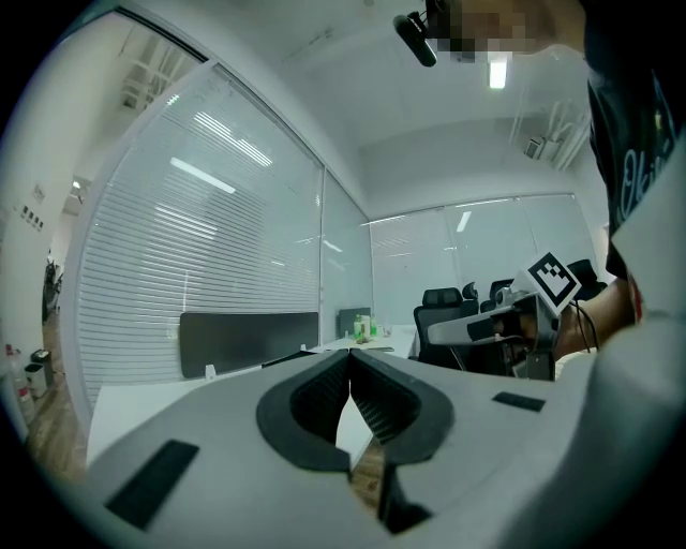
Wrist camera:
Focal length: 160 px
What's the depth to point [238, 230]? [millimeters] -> Estimated at 671 millimeters.
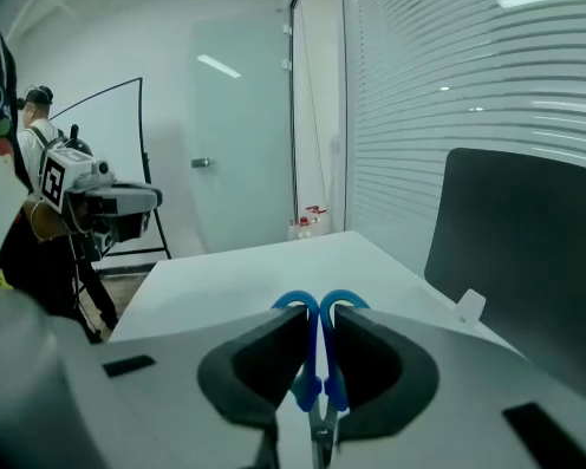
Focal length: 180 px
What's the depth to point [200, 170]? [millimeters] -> Estimated at 1398 millimeters.
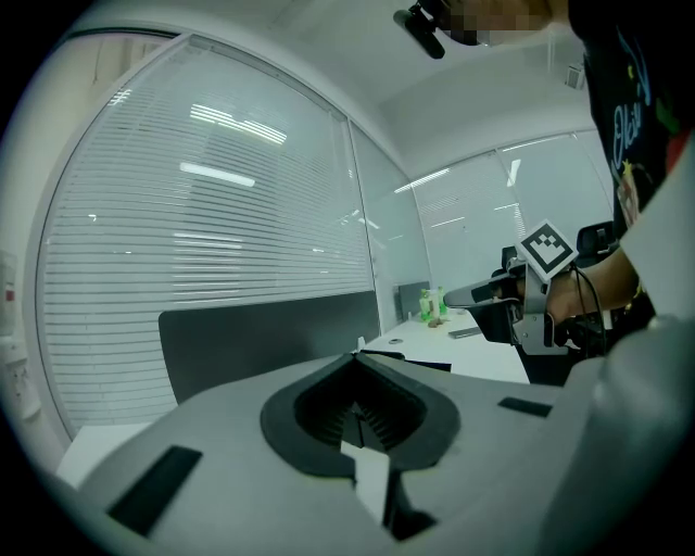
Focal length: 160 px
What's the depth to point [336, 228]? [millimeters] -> Estimated at 735 millimeters.
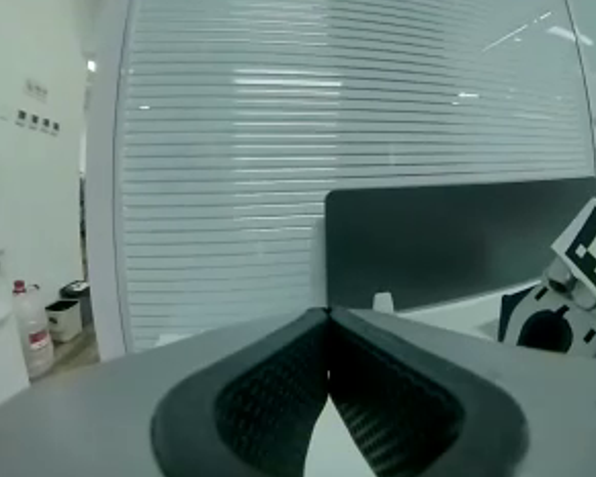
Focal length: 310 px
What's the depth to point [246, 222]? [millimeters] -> Estimated at 553 millimeters.
